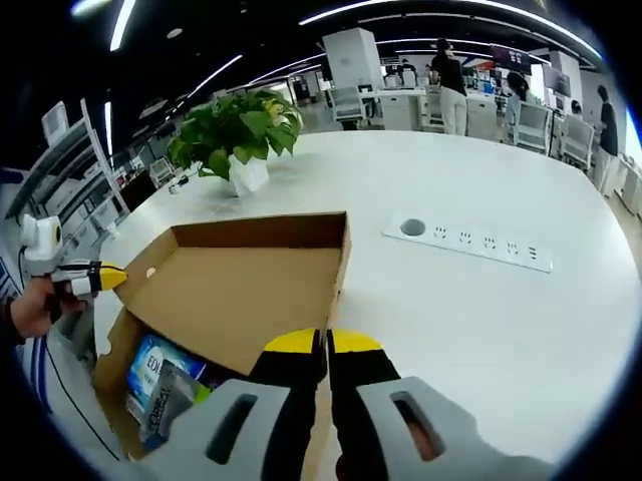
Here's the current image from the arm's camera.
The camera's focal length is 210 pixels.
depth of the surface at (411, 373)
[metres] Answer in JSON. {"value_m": 0.161}
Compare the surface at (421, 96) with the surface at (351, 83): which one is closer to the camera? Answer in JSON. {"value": "surface at (421, 96)"}
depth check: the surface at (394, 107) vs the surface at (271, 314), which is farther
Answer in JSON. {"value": "surface at (394, 107)"}
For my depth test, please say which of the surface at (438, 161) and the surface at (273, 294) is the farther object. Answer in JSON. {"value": "surface at (438, 161)"}
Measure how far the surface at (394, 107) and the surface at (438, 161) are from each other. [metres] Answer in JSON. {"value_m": 2.480}
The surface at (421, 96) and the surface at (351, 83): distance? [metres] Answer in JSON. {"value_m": 2.726}
